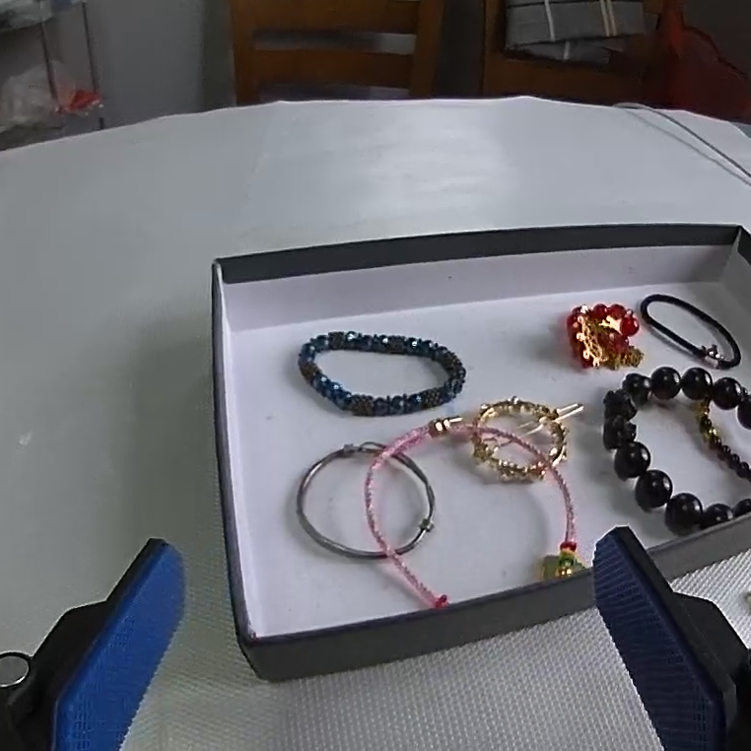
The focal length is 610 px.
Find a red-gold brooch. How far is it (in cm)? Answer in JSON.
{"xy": [604, 334], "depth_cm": 26.5}
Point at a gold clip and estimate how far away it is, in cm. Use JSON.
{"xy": [518, 439], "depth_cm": 22.2}
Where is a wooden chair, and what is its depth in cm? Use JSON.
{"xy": [337, 14], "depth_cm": 98.7}
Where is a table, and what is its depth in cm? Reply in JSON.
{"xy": [76, 284], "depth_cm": 30.2}
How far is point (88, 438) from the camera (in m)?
0.229
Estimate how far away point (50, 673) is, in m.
0.068
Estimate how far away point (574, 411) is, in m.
0.238
